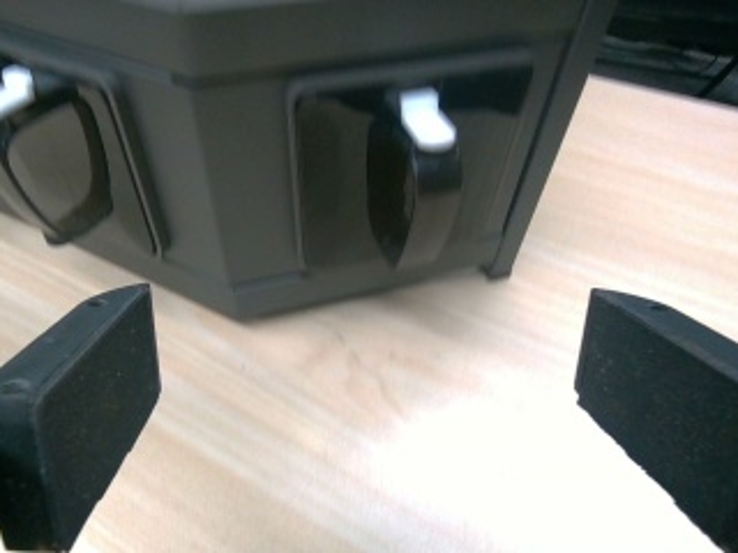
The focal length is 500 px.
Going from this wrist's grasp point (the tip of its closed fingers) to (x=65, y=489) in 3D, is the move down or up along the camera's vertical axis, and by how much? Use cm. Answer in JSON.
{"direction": "down", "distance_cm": 2.1}

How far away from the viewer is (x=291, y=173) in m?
0.153

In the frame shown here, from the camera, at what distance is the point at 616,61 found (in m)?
1.916

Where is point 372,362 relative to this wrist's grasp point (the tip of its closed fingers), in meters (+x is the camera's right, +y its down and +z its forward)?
(0.003, 0.027, 0.082)

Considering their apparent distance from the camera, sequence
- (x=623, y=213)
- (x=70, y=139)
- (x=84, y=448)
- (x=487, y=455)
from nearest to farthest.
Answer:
(x=84, y=448)
(x=70, y=139)
(x=487, y=455)
(x=623, y=213)

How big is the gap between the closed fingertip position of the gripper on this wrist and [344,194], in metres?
0.061

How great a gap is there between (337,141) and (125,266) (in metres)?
0.122

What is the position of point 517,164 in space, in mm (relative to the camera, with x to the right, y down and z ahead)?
(52, -40, 183)

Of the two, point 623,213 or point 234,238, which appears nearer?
point 234,238

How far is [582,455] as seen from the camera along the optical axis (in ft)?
0.578

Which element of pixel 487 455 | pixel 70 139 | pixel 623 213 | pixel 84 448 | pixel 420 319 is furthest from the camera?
pixel 623 213

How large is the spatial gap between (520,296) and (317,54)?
14.1 cm

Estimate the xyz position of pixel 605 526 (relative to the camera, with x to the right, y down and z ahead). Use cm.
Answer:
(7.2, 7.7, 16.0)

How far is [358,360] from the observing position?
19.5 centimetres

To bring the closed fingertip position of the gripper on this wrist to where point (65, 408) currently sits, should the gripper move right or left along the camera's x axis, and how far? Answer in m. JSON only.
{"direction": "left", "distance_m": 0.037}

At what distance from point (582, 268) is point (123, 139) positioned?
0.201 metres

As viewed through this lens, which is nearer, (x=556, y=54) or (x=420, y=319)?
(x=556, y=54)

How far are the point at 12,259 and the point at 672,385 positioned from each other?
25.5 cm

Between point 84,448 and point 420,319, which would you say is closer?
point 84,448

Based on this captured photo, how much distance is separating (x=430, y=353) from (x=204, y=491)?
9.6 centimetres

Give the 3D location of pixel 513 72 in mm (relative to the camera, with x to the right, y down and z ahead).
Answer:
(42, -61, 153)

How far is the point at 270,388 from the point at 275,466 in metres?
0.030

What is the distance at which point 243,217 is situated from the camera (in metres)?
0.158

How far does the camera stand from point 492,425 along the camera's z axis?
181 millimetres

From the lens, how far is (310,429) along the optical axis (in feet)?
0.567

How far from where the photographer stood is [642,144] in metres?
0.327

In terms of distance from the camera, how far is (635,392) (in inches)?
3.36
